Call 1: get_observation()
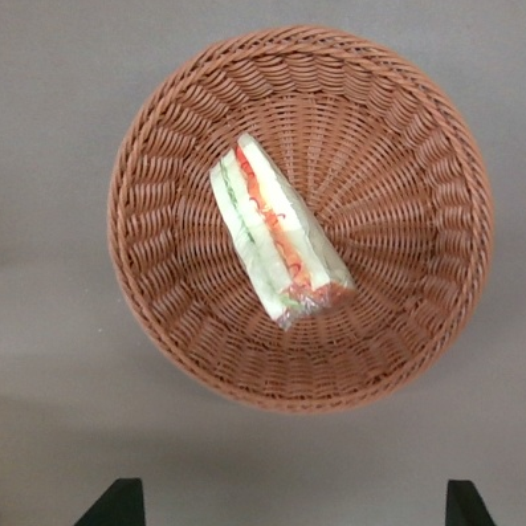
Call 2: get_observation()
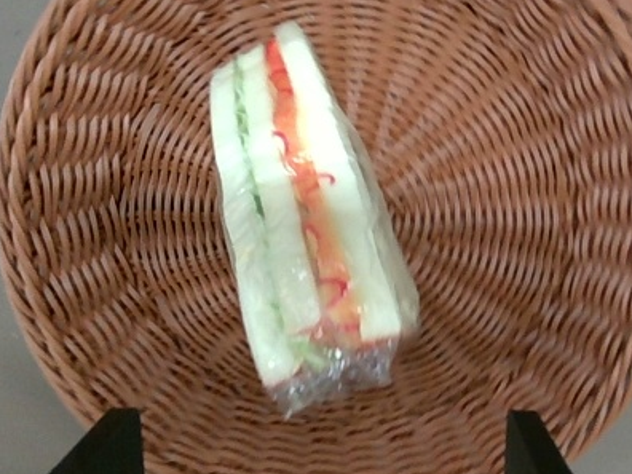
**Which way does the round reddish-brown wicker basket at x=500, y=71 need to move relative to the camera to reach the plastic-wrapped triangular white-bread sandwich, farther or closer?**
Closer

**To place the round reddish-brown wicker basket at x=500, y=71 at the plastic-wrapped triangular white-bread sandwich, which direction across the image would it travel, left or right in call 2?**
Left

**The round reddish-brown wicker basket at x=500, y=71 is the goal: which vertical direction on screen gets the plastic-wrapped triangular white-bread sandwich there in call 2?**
Up

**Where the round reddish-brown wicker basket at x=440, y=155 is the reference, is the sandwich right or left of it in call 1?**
Left

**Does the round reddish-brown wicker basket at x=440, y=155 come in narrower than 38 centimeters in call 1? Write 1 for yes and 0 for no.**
1

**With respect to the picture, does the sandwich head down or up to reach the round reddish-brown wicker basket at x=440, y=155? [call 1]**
Up

